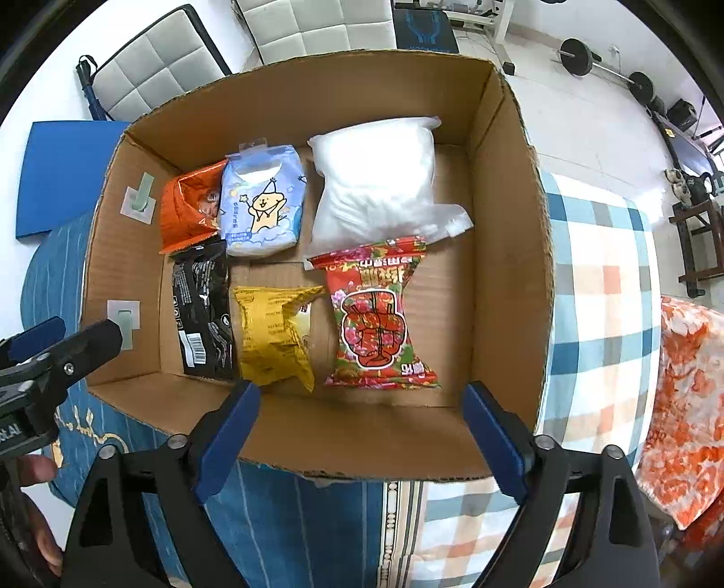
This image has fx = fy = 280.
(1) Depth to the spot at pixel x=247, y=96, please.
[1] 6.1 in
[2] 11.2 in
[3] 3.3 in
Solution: 1
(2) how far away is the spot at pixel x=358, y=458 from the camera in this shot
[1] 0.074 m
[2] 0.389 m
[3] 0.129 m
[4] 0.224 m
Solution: 3
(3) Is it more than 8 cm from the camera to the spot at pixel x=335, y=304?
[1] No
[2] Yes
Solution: 2
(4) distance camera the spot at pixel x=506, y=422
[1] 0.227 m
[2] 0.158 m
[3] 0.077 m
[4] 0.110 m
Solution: 3
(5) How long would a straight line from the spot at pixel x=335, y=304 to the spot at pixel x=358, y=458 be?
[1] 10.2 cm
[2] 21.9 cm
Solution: 1
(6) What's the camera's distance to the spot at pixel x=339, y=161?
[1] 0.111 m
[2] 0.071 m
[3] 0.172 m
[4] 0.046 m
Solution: 3
